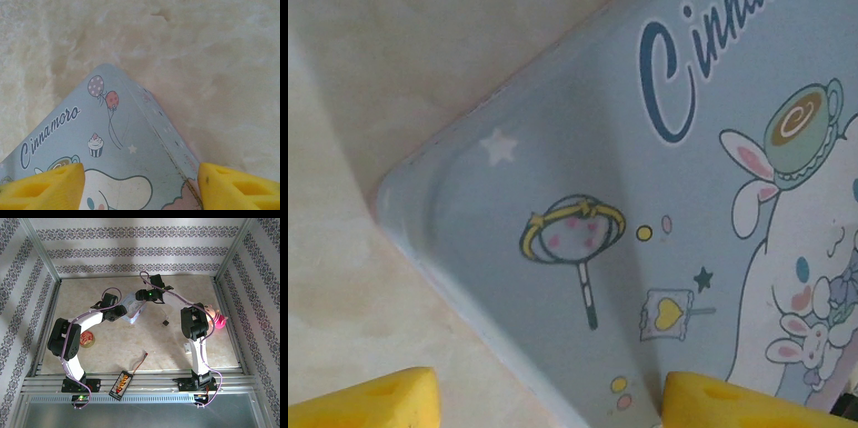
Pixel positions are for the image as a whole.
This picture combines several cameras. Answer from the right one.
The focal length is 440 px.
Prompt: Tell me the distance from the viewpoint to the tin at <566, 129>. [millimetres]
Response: 77 mm, roughly.

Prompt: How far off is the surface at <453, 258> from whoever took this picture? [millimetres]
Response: Looks like 67 mm.

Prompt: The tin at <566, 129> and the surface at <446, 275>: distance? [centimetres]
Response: Close to 3.2 cm.

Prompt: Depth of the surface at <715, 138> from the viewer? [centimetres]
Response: Somewhere near 9.9 cm.

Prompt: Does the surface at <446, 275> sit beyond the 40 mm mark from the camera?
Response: yes

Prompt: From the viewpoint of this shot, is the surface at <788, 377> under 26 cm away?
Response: yes

